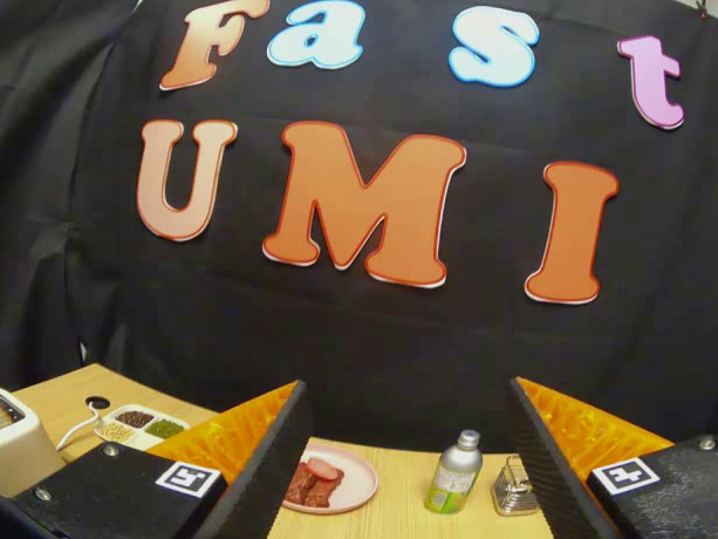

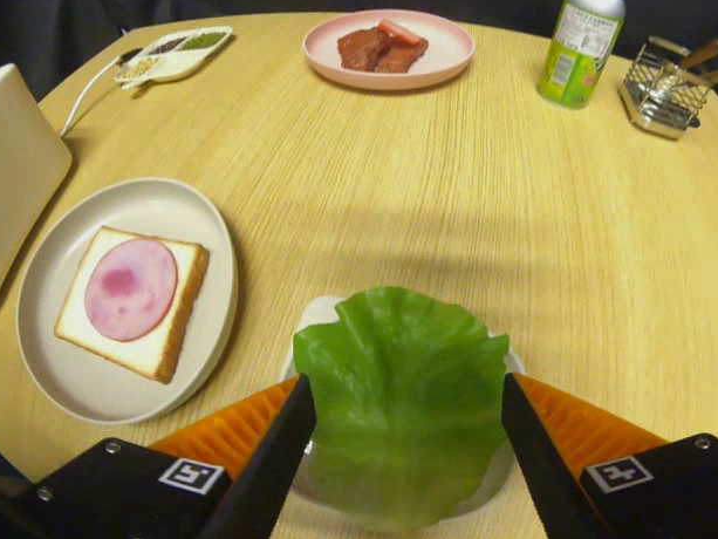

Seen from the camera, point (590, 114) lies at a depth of 32.9 centimetres.
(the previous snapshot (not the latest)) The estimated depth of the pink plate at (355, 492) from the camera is 51.8 centimetres.
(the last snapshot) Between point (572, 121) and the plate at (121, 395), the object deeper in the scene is point (572, 121).
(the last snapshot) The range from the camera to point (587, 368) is 20.3 centimetres.
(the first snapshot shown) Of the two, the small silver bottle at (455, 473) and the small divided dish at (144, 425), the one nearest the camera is the small silver bottle.
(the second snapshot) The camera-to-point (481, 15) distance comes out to 48.6 centimetres.
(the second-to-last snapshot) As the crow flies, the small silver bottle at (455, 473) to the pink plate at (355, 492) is 17.7 centimetres.
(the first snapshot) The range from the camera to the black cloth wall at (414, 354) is 76.2 centimetres.
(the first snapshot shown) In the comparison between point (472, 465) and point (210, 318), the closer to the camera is point (472, 465).
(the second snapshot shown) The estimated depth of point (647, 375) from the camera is 19.3 centimetres.
